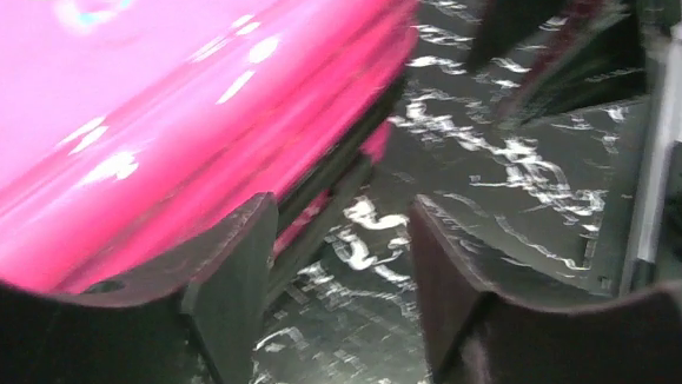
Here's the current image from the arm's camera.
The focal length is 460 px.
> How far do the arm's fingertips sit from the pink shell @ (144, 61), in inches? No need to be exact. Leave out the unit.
4
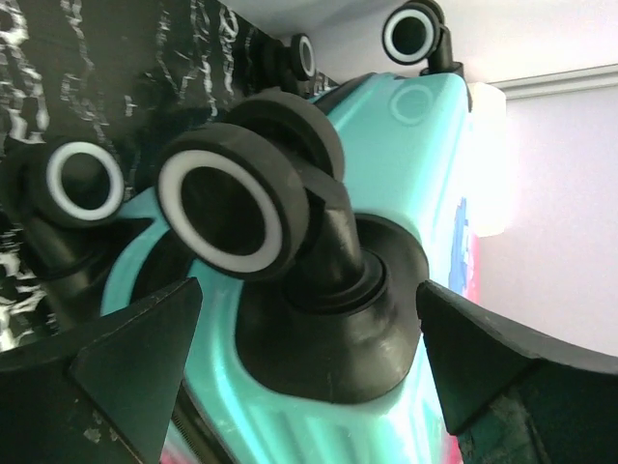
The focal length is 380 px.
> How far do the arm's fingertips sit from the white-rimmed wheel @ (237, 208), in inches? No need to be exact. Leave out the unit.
2
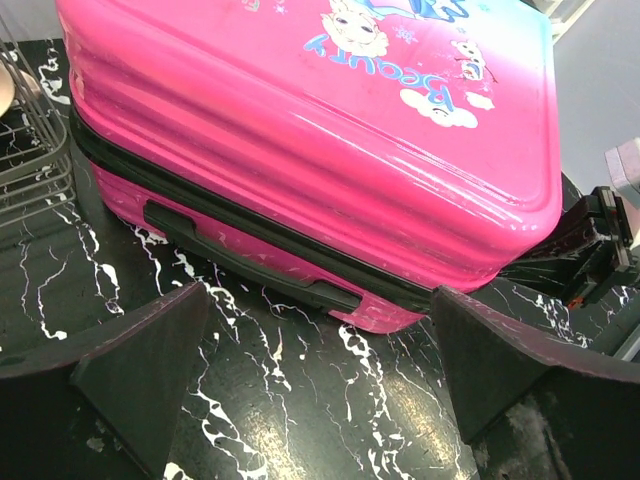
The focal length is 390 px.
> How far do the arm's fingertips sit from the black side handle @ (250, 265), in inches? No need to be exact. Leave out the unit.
9
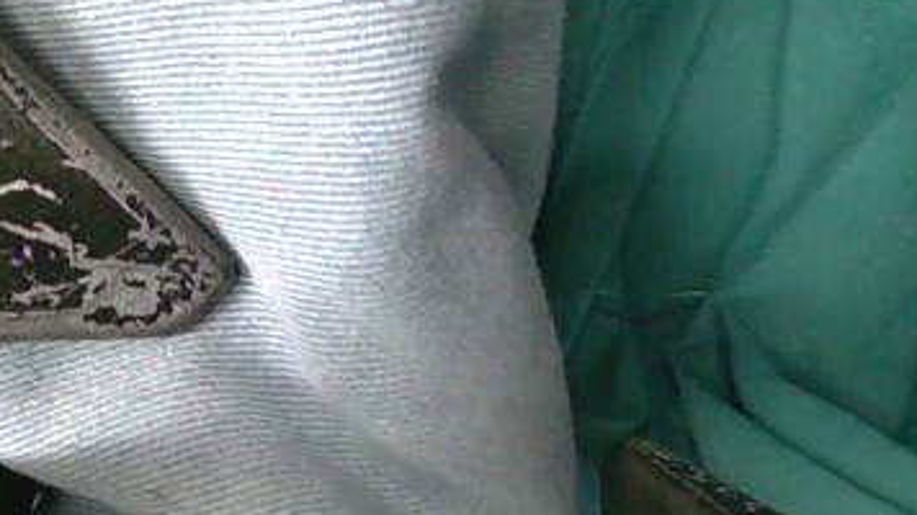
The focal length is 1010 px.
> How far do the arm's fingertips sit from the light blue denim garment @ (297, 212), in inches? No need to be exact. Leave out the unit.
2
